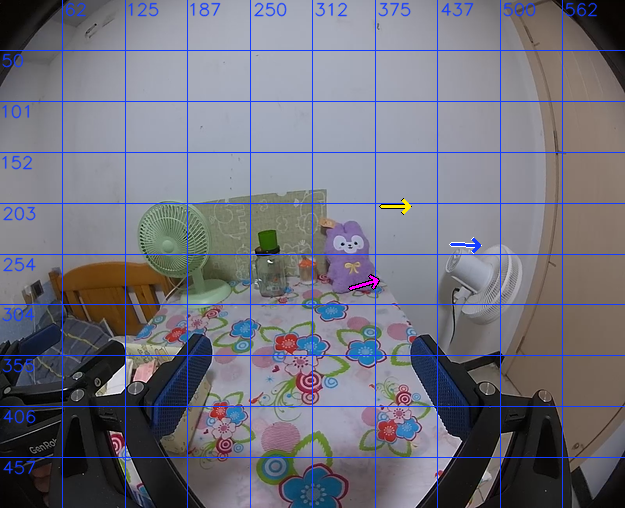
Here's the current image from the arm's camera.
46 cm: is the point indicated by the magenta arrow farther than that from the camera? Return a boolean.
true

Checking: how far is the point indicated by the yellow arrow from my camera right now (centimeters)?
about 74.5 cm

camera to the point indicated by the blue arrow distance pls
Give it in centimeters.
about 80.2 cm

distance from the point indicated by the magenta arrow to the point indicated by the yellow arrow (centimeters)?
about 27.7 cm

